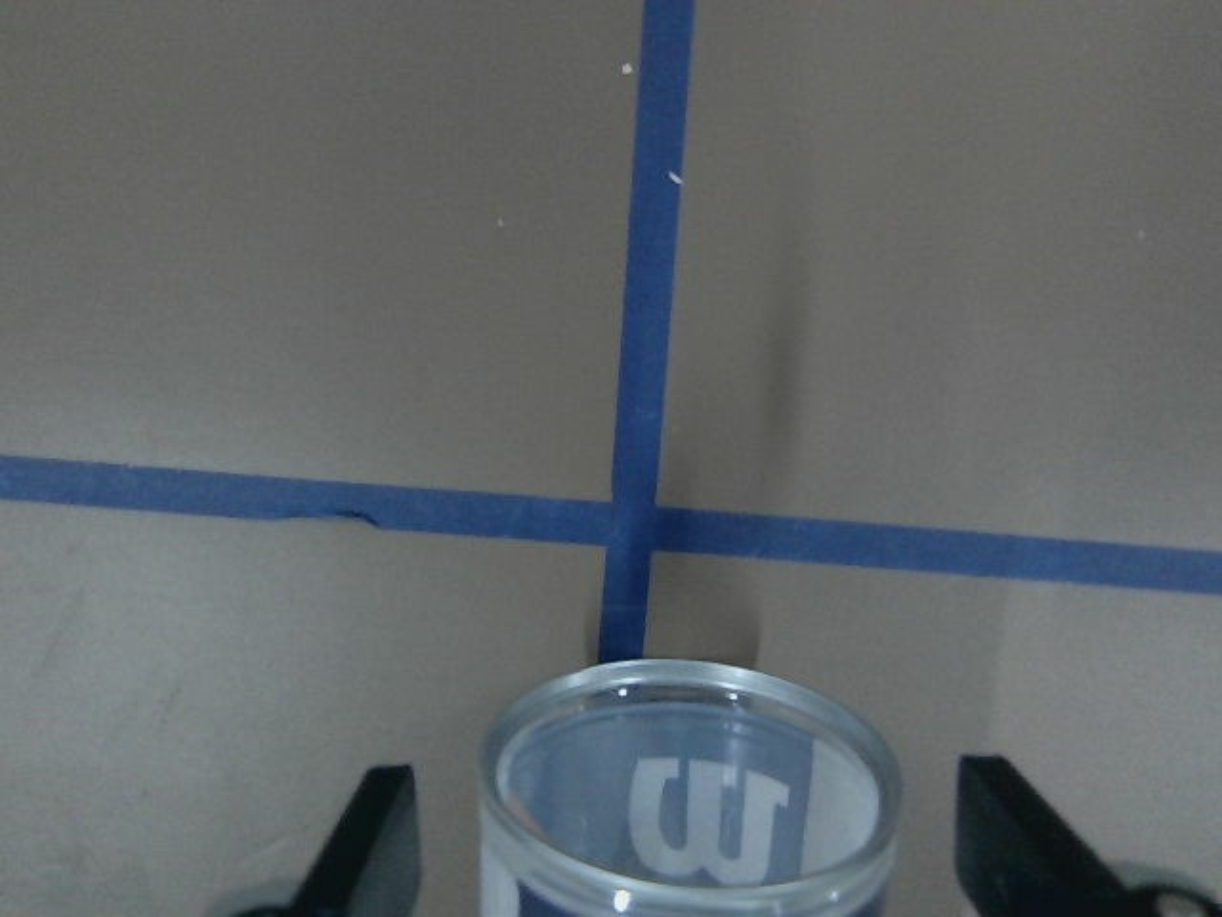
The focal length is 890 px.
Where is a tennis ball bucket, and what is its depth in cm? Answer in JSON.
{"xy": [655, 788], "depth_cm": 20.2}
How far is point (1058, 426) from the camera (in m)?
0.186
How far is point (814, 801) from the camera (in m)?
0.203
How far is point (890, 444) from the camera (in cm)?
18.7
